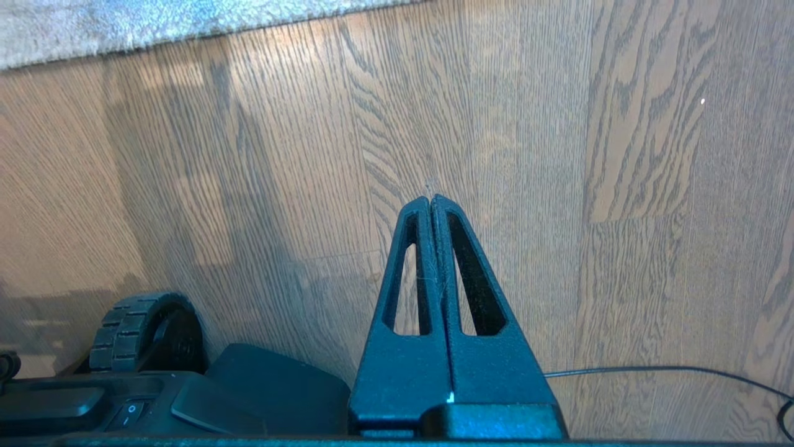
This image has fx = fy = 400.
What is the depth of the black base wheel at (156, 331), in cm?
48.5
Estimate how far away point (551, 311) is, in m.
0.539
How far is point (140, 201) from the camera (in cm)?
48.3
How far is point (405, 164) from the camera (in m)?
0.458
